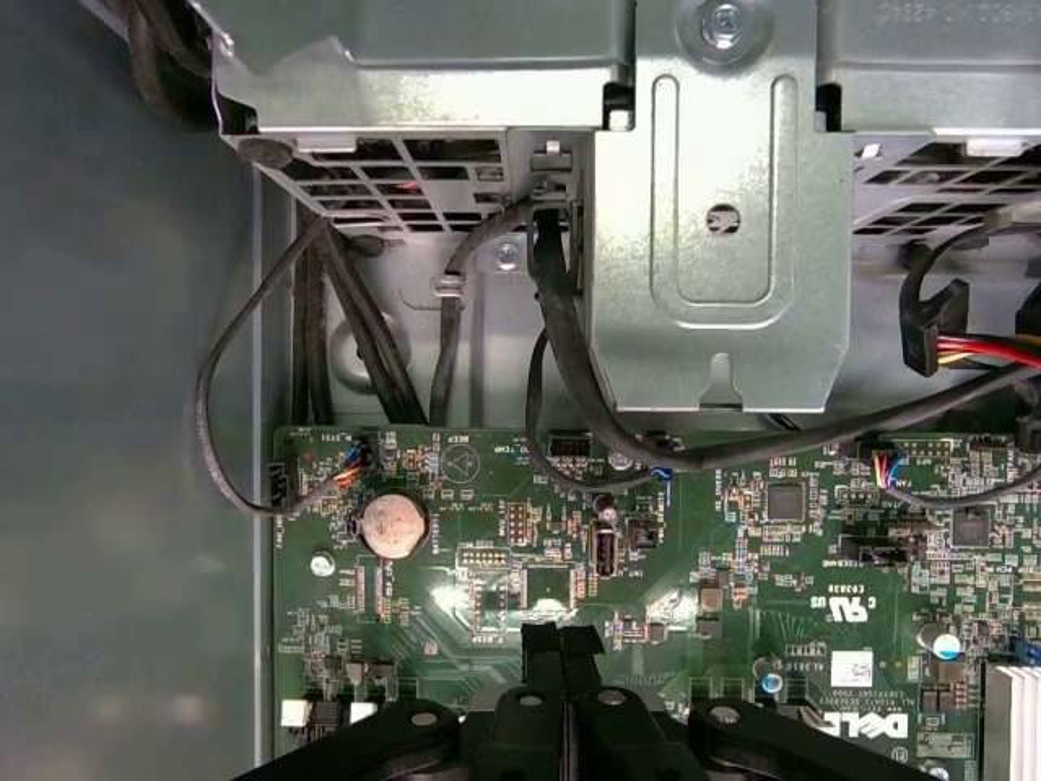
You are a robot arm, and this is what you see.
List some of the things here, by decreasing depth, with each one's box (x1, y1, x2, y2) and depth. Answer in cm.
black cable: [299, 247, 335, 426], 21.8 cm
black cable: [290, 259, 309, 426], 21.6 cm
black cable: [317, 241, 405, 425], 21.2 cm
black cable: [319, 229, 428, 425], 21.2 cm
green circuit board: [273, 428, 1041, 781], 20.1 cm
cylindrical capacitor: [753, 657, 784, 695], 19.5 cm
cylindrical capacitor: [917, 622, 961, 661], 19.3 cm
cylindrical capacitor: [594, 495, 620, 526], 19.1 cm
black cable: [885, 464, 1041, 511], 18.7 cm
black cable: [429, 199, 534, 426], 18.1 cm
black cable: [899, 225, 1041, 314], 17.2 cm
black cable connector: [899, 280, 969, 377], 15.7 cm
black cable connector: [1015, 285, 1041, 337], 15.2 cm
black cable: [127, 5, 216, 132], 13.7 cm
black cable: [530, 212, 1038, 472], 12.8 cm

